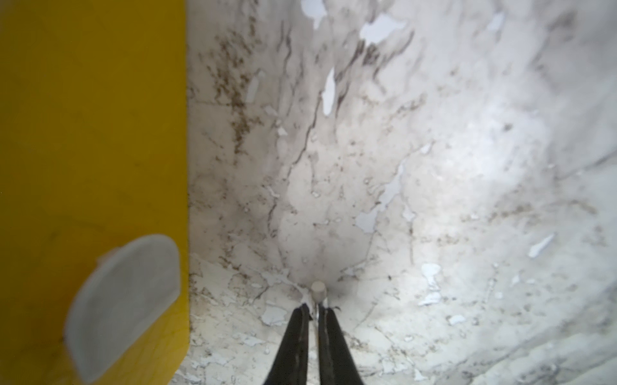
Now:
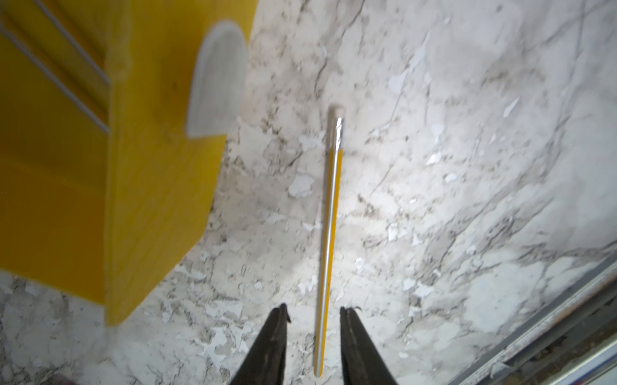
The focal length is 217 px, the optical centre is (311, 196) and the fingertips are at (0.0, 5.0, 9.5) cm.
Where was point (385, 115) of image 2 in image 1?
[358, 254]
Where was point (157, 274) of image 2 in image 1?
out of view
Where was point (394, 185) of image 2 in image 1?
[381, 322]
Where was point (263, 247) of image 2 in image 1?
[248, 364]
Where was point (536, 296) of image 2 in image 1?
out of view
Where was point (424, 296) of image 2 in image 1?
out of view
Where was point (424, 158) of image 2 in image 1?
[416, 298]
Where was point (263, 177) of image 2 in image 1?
[233, 307]
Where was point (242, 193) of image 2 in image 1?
[216, 319]
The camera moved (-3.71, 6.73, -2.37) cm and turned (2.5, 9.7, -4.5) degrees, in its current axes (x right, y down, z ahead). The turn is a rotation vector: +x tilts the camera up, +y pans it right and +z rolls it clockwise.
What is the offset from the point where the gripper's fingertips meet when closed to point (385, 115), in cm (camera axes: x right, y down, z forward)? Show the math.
In image 1: (358, 254)
Lens distortion: small
With the camera's turn undone = (358, 254) rotated by (-2.5, -9.7, 4.5) degrees = (316, 265)
Disparity in y = 265 - 115 = 150 px
Pixels from centre = 265 - 196 = 69 px
Depth = (focal length × move down - pixels from centre × move ahead) / disparity = (217 × 6.73 - 69 × (-2.37)) / 150 = (1460.41 - (-163.53)) / 150 = 1623.94 / 150 = 10.8 cm
Right of the camera ≈ 3.7 cm
Down from the camera ≈ -3.8 cm
From the fingertips = (right, down, depth) - fingertips = (3.7, -3.8, 10.8) - (0.0, 5.0, 9.5) = (3.7, -8.8, 1.3) cm
Between the fingers? no
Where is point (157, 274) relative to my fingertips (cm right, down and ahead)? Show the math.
In image 1: out of view, so can't triangulate
Depth ≈ 9.9 cm
Right of the camera ≈ -7.1 cm
Down from the camera ≈ 3.4 cm
From the fingertips = (right, down, depth) - fingertips = (-7.1, 3.4, 9.9) - (0.0, 5.0, 9.5) = (-7.1, -1.6, 0.4) cm
Between the fingers? no
